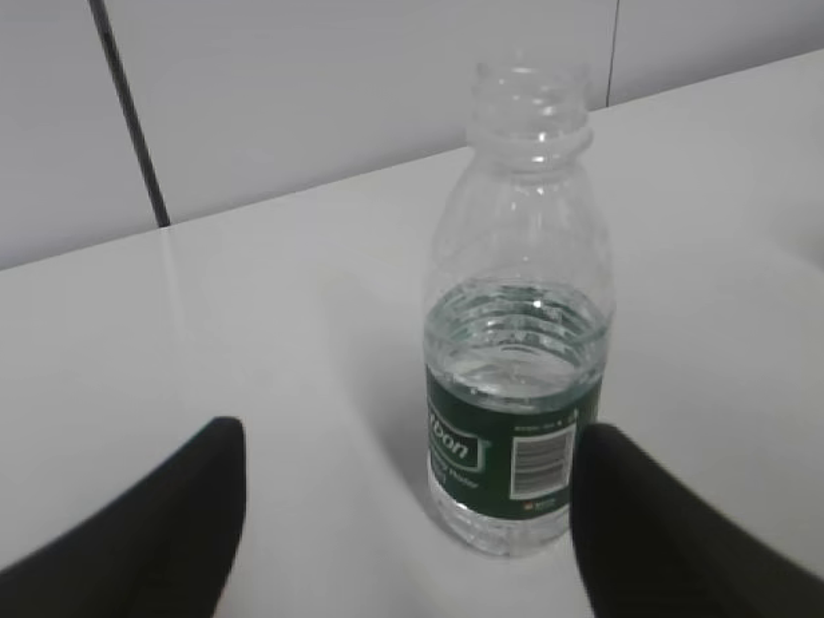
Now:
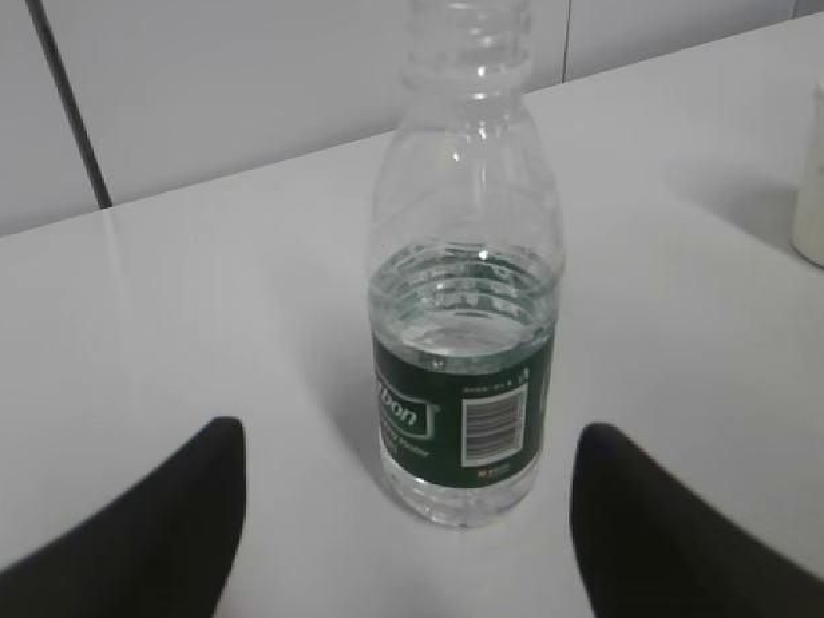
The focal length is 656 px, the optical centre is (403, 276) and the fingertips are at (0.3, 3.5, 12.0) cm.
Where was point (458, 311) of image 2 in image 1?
[506, 346]
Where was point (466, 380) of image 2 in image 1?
[517, 419]
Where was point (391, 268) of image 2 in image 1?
[445, 305]
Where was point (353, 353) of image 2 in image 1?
[405, 380]
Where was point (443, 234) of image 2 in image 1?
[496, 274]
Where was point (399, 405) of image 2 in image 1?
[450, 438]
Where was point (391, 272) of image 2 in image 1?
[444, 309]
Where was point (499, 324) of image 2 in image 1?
[548, 362]
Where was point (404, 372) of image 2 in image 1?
[457, 407]
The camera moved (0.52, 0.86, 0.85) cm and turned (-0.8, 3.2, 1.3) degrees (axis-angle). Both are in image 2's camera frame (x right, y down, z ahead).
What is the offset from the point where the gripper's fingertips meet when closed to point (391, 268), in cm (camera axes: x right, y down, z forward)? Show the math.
Match in image 1: (445, 305)
Lens distortion: small
With the camera's turn undone = (445, 305) rotated by (0.8, -3.2, -1.3) degrees = (409, 295)
Shift in y = 295 - 268 = 27 px
Pixels from centre = 295 - 276 = 19 px
Depth = (focal length * move down - pixels from centre * move ahead) / shift = (656 * 0.86 - 19 * 0.85) / 27 = (564.16 - 16.15) / 27 = 548.01 / 27 = 20.3 cm
Right of the camera = (x - centre x) * depth / focal length = (391 - 403) * 20.3 / 656 = -0.4 cm
Down from the camera = (y - centre y) * depth / focal length = (268 - 276) * 20.3 / 656 = -0.2 cm
Offset = (right, down, depth) - fingertips = (-0.4, -0.2, 20.3) - (0.3, 3.5, 12.0) = (-0.7, -3.7, 8.3) cm
Between the fingers? no
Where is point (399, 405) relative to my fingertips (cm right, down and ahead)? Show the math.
Match in image 1: (450, 438)
Lens distortion: small
With the camera's turn undone = (450, 438) rotated by (0.8, -3.2, -1.3) degrees = (417, 427)
Shift in y = 427 - 405 = 22 px
Pixels from centre = 427 - 276 = 151 px
Depth = (focal length * move down - pixels from centre * move ahead) / shift = (656 * 0.86 - 151 * 0.85) / 22 = (564.16 - 128.35) / 22 = 435.81 / 22 = 19.8 cm
Right of the camera = (x - centre x) * depth / focal length = (399 - 403) * 19.8 / 656 = -0.1 cm
Down from the camera = (y - centre y) * depth / focal length = (405 - 276) * 19.8 / 656 = 3.9 cm
Offset = (right, down, depth) - fingertips = (-0.1, 3.9, 19.8) - (0.3, 3.5, 12.0) = (-0.4, 0.4, 7.8) cm
Between the fingers? no
